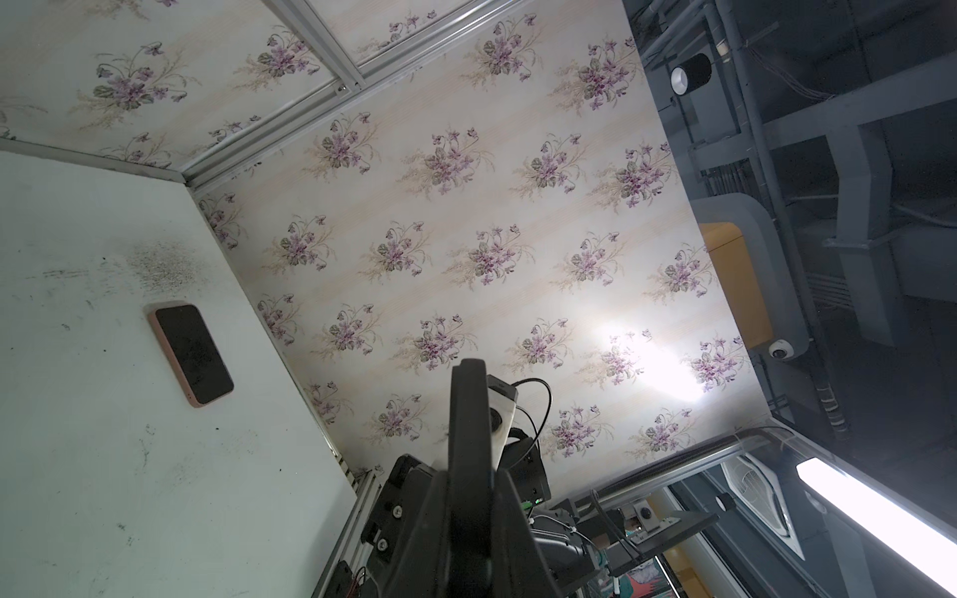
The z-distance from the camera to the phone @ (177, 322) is 51.1 cm.
